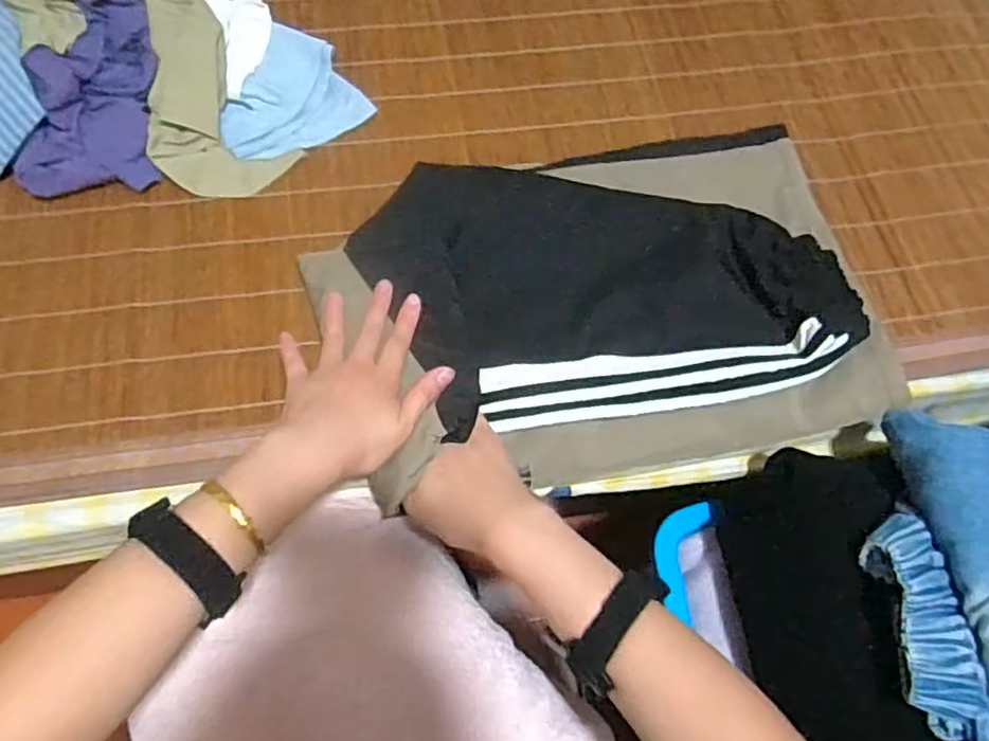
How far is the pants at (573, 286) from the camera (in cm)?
56.3
